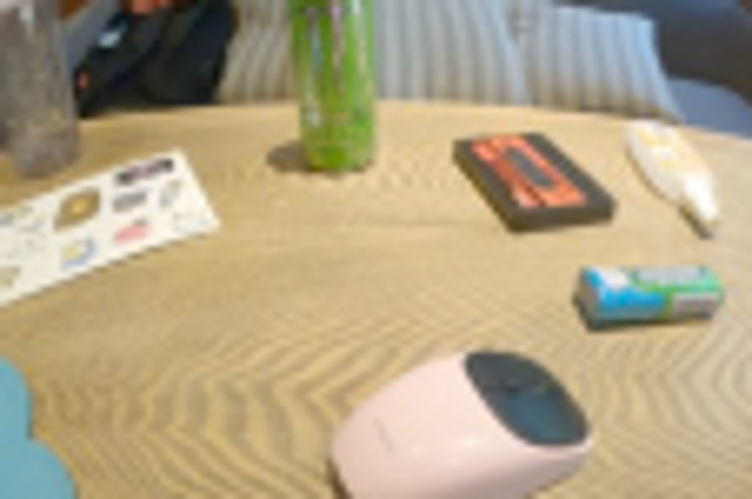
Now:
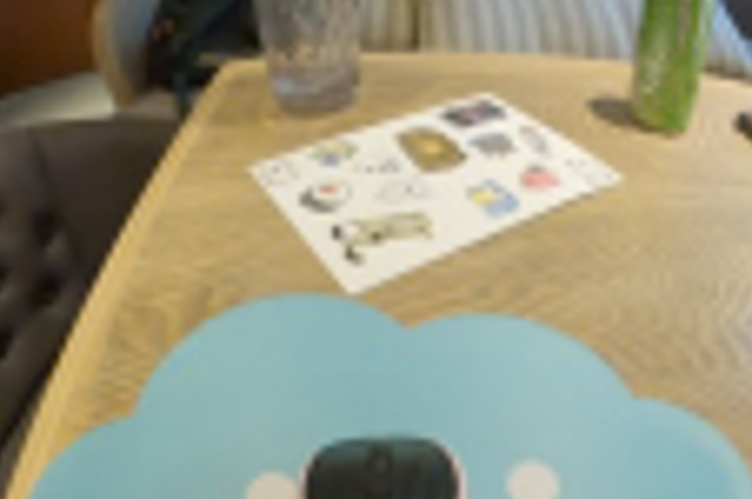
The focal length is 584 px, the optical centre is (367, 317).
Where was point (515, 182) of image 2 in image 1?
[108, 237]
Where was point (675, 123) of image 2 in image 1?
[343, 161]
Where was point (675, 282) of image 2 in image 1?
[168, 335]
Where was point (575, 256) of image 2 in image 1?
[97, 306]
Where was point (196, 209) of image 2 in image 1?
out of view
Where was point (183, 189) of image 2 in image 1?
out of view
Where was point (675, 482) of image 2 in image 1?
out of view
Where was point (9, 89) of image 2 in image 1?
hidden
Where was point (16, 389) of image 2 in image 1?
out of view
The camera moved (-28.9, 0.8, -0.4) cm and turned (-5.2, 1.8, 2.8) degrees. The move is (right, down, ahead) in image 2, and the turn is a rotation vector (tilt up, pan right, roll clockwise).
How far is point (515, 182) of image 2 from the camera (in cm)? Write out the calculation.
Match in image 1: (108, 237)
Lens distortion: too large to triangulate
Depth by eye ≈ 36.8 cm
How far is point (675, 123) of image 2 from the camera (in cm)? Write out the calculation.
Match in image 1: (343, 161)
Lens distortion: too large to triangulate
Depth by eye ≈ 40.9 cm
